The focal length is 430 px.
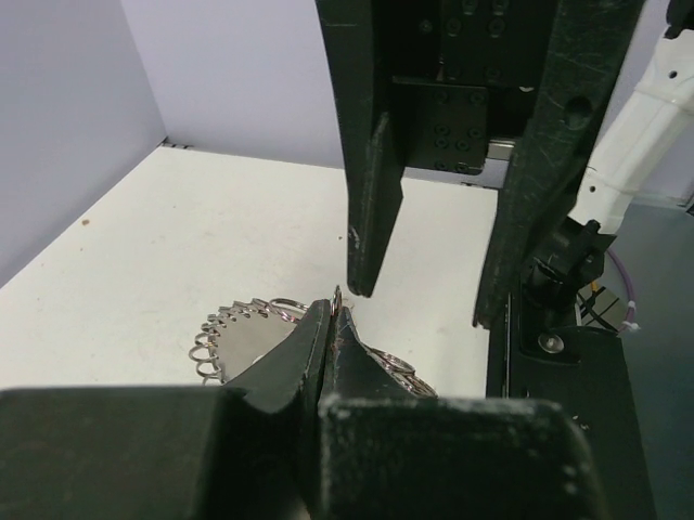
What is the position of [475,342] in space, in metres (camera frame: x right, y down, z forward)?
(0.167, 0.099, 0.542)

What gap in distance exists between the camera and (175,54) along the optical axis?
81.7 centimetres

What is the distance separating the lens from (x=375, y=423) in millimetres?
32

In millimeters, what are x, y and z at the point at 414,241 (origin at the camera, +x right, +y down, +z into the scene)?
(111, -38, 676)

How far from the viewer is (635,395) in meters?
0.483

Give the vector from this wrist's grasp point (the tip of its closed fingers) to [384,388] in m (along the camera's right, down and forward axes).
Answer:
(0.012, 0.005, -0.072)

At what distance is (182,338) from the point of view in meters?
0.557

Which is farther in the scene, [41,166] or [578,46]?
[41,166]

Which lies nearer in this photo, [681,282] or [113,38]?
[681,282]

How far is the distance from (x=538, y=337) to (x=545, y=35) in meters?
0.464

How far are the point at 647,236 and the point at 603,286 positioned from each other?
0.162 meters

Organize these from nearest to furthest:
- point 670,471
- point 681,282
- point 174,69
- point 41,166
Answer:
point 670,471, point 681,282, point 41,166, point 174,69

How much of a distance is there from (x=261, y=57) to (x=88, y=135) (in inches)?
13.39

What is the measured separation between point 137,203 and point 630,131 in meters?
0.747

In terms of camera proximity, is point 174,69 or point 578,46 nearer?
point 578,46

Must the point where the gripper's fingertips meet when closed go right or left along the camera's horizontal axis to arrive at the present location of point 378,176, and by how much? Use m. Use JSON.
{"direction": "right", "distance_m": 0.019}

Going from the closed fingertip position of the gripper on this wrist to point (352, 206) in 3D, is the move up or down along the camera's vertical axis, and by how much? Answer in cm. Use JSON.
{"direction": "up", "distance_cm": 4.1}

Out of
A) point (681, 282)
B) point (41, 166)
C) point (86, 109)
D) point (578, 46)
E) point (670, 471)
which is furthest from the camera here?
point (86, 109)

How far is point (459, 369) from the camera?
515 millimetres

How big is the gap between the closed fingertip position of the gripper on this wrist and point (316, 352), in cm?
5.2

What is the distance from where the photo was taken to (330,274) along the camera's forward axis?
0.629 metres

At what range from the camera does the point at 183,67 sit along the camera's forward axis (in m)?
0.832

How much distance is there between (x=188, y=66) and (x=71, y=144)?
0.873ft

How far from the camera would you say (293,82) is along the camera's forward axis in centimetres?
78.8

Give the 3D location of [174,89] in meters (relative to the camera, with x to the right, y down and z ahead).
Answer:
(-0.352, -0.362, 0.872)

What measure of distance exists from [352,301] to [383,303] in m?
0.042

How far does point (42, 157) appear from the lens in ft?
2.211
